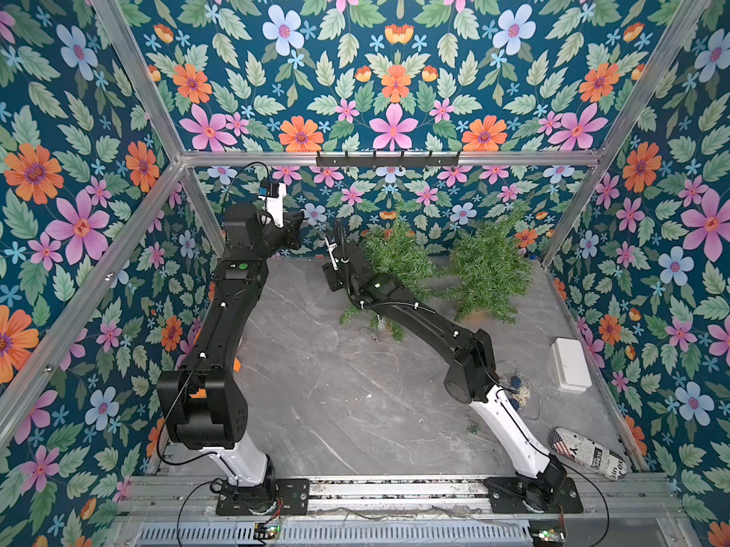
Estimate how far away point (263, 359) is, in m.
0.98
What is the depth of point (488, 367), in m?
0.65
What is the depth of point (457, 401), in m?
0.66
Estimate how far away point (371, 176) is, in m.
1.02
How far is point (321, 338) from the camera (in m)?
1.02
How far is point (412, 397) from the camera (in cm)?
90.5
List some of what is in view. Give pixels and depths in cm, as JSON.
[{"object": "black hook rail", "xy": [322, 162], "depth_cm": 93.3}]
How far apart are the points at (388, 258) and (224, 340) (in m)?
0.43
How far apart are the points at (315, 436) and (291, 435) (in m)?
0.06
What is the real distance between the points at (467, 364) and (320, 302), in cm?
62.6
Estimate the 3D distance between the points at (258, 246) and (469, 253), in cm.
55.1
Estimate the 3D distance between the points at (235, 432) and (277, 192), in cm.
45.0
